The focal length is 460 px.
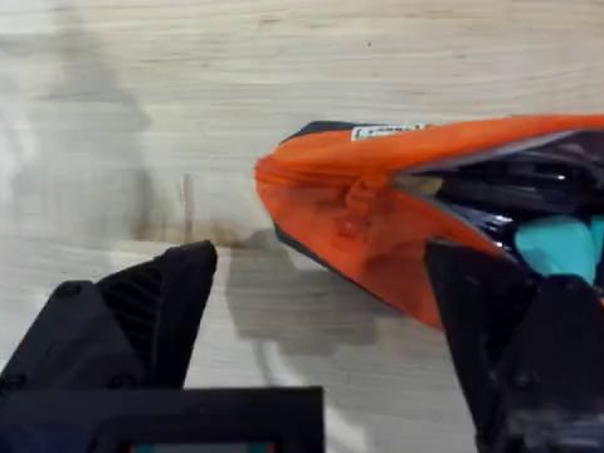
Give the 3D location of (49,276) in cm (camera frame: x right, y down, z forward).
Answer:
(-17.4, 3.4, 32.3)

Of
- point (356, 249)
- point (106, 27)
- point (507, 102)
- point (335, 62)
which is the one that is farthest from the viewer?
point (106, 27)

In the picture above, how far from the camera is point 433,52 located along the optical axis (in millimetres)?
271

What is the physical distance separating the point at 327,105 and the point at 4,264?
25.2 cm

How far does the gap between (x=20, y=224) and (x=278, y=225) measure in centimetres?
19.9

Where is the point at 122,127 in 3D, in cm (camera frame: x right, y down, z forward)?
(-12.0, -6.7, 31.3)

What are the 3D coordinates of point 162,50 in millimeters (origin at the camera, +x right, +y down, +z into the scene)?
(-92, -117, 307)

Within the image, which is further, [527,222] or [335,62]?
[335,62]

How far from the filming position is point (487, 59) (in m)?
0.27

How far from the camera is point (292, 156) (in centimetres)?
20.8

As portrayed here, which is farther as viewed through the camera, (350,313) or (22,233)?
(22,233)

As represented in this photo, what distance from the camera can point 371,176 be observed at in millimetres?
184

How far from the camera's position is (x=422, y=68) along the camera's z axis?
27.2 cm

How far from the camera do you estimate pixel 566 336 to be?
0.353 ft

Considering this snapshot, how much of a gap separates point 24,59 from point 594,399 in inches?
14.96

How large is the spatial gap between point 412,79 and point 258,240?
13.6cm

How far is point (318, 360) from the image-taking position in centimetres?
28.4

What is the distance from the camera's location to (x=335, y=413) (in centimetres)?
28.2

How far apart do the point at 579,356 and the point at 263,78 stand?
0.798 feet

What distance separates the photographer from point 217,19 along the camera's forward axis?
0.982ft

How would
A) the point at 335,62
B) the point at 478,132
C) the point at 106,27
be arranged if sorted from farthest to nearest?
the point at 106,27
the point at 335,62
the point at 478,132

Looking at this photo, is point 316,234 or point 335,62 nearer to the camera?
point 316,234

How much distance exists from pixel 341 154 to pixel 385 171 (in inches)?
0.84
